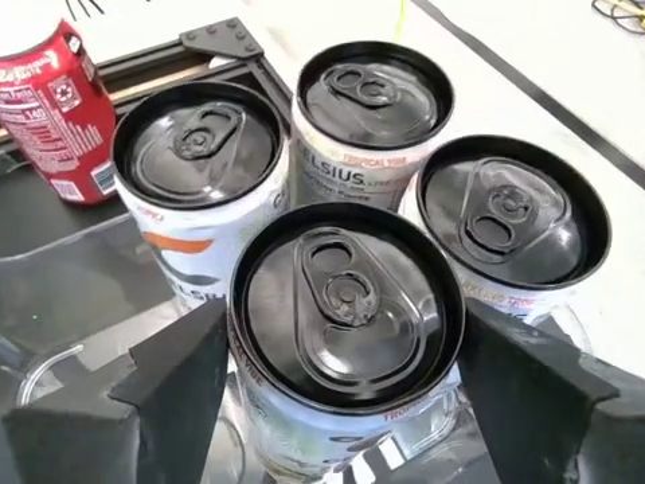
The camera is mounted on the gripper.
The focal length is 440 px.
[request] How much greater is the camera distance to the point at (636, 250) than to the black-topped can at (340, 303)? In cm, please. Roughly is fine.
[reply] 124 cm.
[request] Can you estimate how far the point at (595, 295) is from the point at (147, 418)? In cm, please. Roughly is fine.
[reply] 143 cm.
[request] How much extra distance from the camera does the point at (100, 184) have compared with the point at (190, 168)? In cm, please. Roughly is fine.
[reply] 16 cm.
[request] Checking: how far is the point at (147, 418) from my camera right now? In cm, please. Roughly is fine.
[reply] 6 cm.
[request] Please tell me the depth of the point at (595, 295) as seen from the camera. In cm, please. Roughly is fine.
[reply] 126 cm.
